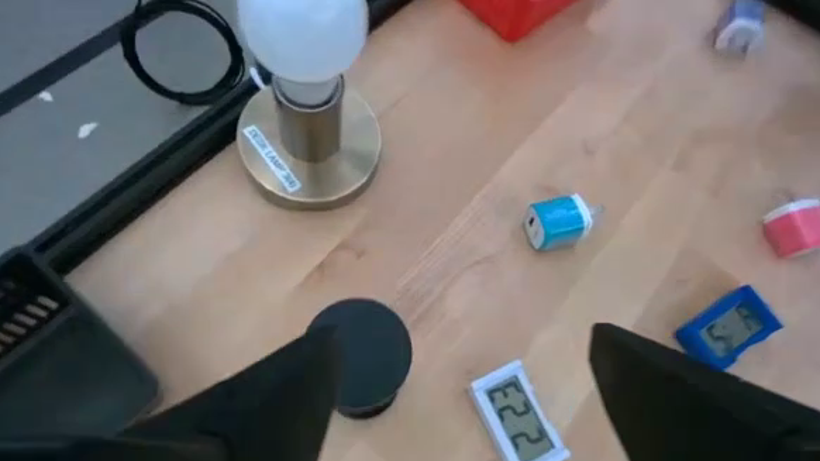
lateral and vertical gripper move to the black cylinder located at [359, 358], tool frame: Left: 0.035 m, then down: 0.047 m.
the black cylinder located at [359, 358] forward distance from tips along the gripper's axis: 0.065 m.
